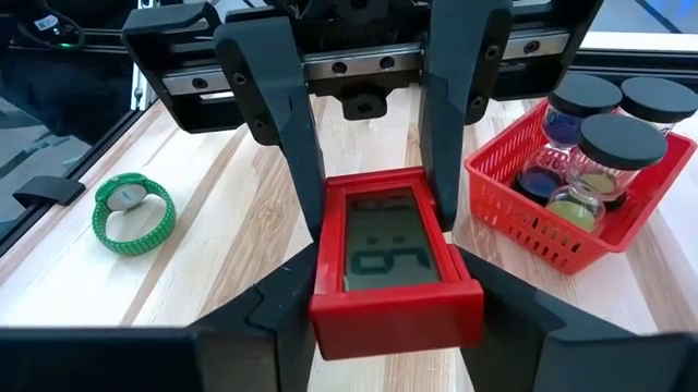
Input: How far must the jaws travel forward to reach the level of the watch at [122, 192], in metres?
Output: The watch at [122, 192]: 0.188 m.
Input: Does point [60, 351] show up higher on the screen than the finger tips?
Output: No.
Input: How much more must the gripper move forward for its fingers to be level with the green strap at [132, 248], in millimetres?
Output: I'd say 151 mm.
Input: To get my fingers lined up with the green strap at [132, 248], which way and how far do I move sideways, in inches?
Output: Should be 7.2 in left.
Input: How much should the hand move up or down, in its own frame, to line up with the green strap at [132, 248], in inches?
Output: It's 3.1 in down in the gripper's frame.
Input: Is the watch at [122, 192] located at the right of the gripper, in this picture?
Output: No
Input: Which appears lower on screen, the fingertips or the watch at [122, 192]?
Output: The fingertips are lower in the photo.
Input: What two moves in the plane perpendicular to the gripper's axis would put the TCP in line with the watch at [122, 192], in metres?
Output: Move the gripper 0.205 m left and 0.045 m down.
